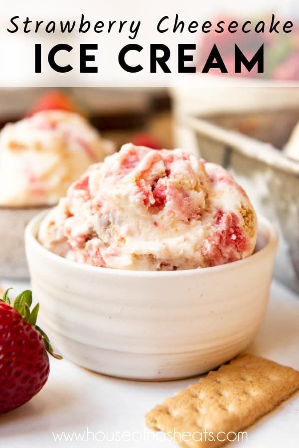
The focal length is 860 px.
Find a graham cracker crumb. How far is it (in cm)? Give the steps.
Location: (248, 220)
Endpoints: (243, 204), (251, 237)
Span in the image = √((251 - 243)² + (237 - 204)²) = 34 px
Physical span ≈ 1.4 cm
Depth = focal length · physical span / span in the image = 860 · 1.4 / 34 = 35.4 cm
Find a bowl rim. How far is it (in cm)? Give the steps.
Location: (154, 274)
Endpoints: (26, 254), (275, 250)
Span in the image = √((275 - 26)² + (254 - 250)²) = 249 px
Physical span ≈ 10.2 cm
Depth = focal length · physical span / span in the image = 860 · 10.2 / 249 = 35.2 cm
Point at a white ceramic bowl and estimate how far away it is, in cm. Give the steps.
Location: (151, 311)
Endpoints: (41, 311), (264, 311)
Span in the image = 264 - 41 = 223 px
Physical span ≈ 8.9 cm
Depth = focal length · physical span / span in the image = 860 · 8.9 / 223 = 34.3 cm
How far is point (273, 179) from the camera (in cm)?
43.1
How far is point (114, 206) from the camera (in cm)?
34.6
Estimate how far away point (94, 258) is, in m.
0.35
